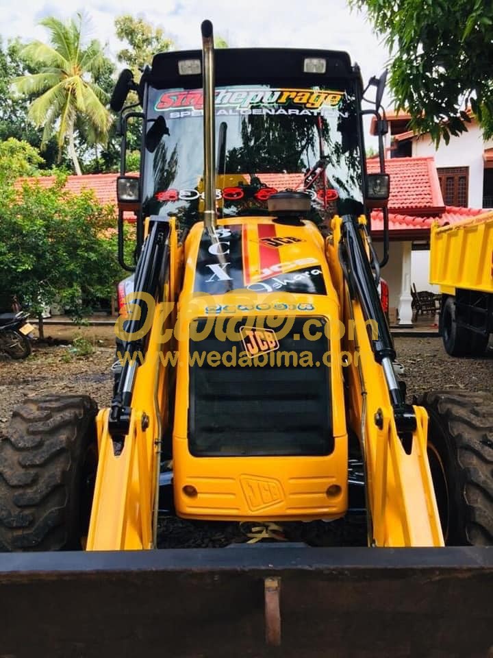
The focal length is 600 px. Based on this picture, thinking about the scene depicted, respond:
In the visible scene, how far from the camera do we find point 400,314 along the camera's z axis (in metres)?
15.4

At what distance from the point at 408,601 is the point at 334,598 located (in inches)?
7.9

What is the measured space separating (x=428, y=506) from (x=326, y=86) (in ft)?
10.4

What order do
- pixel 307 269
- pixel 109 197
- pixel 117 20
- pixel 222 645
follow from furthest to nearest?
pixel 117 20
pixel 109 197
pixel 307 269
pixel 222 645

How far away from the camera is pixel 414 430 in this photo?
2.53 meters

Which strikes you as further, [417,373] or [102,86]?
[102,86]

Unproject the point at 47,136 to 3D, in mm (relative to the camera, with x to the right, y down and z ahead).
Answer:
(-8296, -8039, 25047)

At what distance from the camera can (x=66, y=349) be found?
11500 mm

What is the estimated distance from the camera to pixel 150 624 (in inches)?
63.6

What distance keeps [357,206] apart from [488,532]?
257 centimetres

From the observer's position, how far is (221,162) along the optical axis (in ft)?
13.9

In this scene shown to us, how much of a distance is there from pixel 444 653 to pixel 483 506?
35.4 inches

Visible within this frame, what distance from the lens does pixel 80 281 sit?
1124 centimetres

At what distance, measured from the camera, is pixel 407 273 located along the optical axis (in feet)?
51.6

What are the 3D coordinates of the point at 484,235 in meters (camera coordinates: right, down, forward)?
(3.57, -1.40, 9.01)

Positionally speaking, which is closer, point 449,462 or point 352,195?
point 449,462

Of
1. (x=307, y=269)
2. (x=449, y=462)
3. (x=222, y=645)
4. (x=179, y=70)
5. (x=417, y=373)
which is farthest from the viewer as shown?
(x=417, y=373)

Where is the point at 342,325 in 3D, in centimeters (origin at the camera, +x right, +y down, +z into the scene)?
(49, -2, 307)

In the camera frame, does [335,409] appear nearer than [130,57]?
Yes

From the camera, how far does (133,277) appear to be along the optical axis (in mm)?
3621

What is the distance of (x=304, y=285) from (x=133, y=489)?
1285 mm

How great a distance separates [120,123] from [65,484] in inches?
106

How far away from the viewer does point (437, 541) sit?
2258mm
